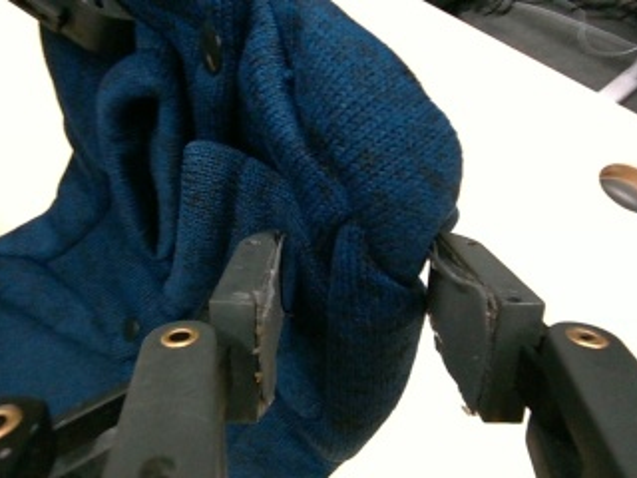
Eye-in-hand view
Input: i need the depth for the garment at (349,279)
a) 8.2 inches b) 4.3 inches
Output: b
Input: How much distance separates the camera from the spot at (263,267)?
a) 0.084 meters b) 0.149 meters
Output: a
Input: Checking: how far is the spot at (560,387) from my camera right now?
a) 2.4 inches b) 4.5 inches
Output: a
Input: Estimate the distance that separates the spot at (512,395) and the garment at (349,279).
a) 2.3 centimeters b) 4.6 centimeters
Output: b
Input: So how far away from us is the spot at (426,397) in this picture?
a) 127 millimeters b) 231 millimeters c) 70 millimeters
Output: b
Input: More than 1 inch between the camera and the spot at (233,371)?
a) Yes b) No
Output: a
